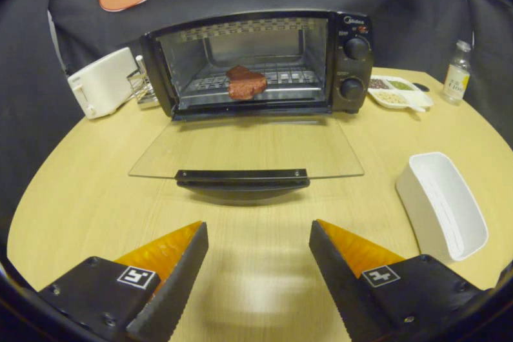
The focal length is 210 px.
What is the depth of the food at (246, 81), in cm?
34.1
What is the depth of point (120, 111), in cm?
46.7
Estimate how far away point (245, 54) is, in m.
0.484
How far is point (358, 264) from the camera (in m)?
0.080
